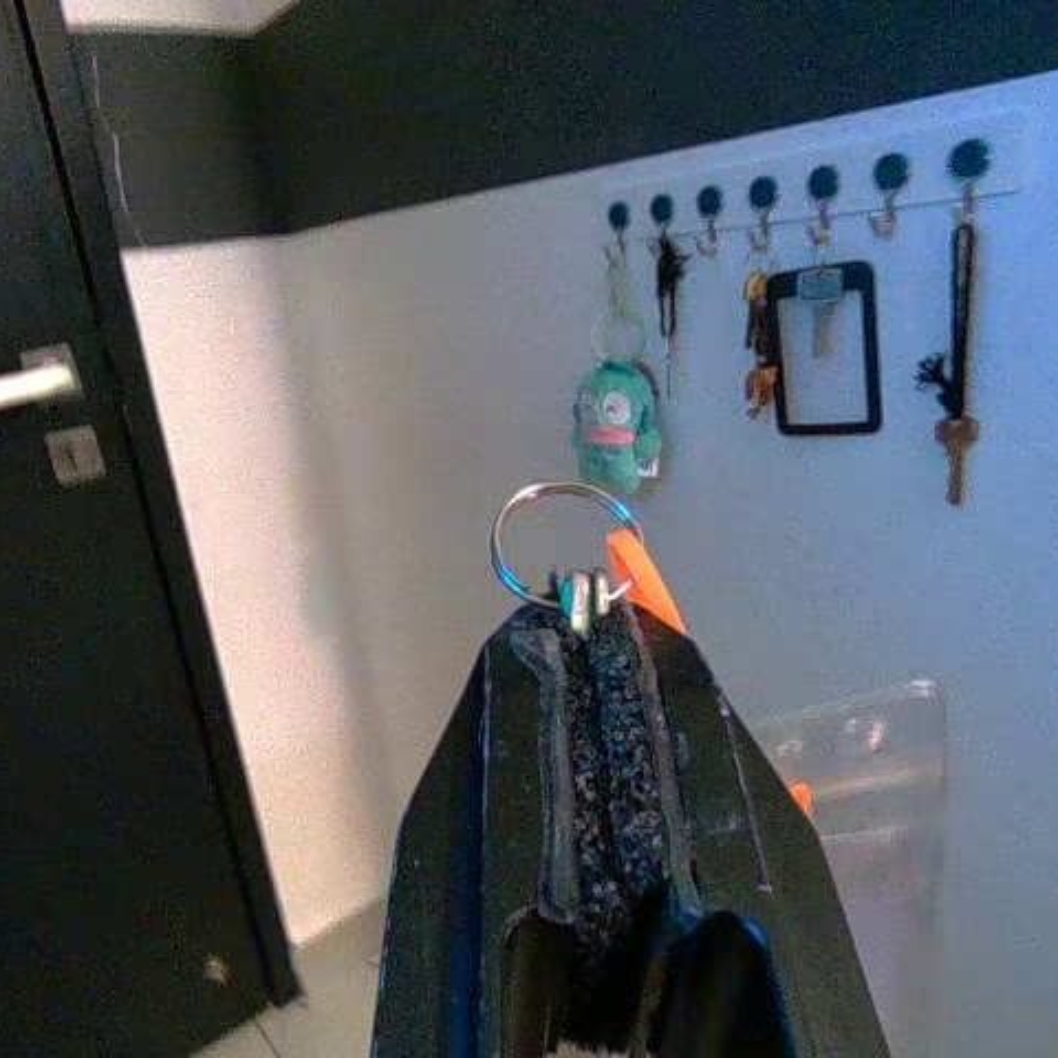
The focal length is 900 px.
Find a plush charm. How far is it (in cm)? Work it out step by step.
Pixel: (613, 408)
Endpoints: (617, 364), (617, 490)
Apparent size = 490 - 364 = 126 px
Actual size ≈ 9.9 cm
Depth = focal length · actual size / apparent size = 900 · 9.9 / 126 = 70.7 cm
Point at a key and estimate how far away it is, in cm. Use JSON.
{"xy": [957, 435], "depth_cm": 51.0}
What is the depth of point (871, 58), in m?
0.52
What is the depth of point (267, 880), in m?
1.13
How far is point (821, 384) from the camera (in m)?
0.57
